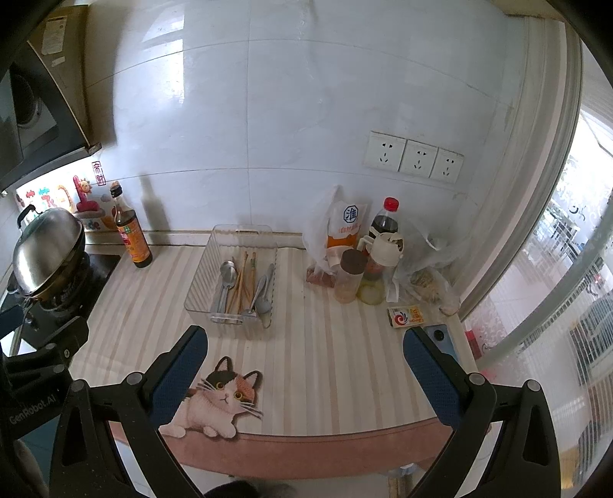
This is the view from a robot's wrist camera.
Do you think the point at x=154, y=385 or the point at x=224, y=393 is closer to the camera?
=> the point at x=154, y=385
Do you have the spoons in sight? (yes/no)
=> yes
